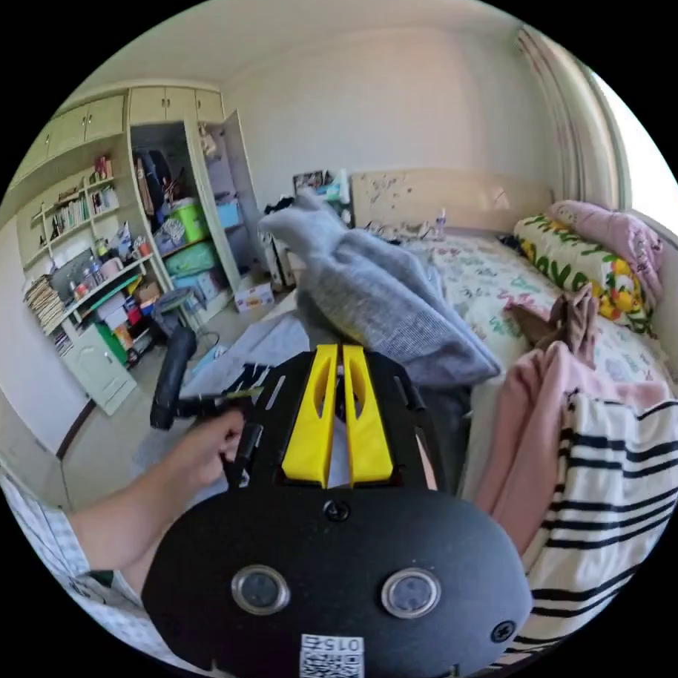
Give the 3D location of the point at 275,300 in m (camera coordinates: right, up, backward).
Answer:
(-0.724, 0.440, -2.330)

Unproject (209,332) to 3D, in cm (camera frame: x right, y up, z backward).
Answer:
(-143.0, 8.5, -208.4)

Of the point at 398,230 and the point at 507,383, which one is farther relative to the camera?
the point at 398,230

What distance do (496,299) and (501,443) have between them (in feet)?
2.568

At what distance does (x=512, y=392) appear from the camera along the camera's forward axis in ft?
0.720

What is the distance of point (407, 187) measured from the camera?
6.193ft

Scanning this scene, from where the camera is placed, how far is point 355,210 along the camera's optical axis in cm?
217.4

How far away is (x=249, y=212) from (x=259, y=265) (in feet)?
2.754

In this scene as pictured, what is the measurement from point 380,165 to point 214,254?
222.6 cm

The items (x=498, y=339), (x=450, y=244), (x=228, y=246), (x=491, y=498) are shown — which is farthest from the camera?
(x=228, y=246)

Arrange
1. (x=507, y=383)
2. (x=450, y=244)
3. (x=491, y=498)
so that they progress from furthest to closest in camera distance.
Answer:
(x=450, y=244)
(x=507, y=383)
(x=491, y=498)

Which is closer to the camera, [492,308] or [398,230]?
[492,308]

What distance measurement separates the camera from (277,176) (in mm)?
2200

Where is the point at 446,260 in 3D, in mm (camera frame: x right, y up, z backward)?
(682, 509, -1202)

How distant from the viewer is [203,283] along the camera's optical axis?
2.349m

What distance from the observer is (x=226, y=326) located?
211.7 centimetres

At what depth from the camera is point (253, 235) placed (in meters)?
2.793

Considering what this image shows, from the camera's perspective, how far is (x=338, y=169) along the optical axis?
2008 millimetres

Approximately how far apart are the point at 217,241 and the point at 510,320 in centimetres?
284.4

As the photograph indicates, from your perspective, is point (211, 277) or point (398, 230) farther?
point (211, 277)

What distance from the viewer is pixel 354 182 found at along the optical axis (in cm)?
203.2

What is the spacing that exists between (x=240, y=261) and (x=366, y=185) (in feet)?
7.138

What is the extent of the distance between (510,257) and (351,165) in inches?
76.01
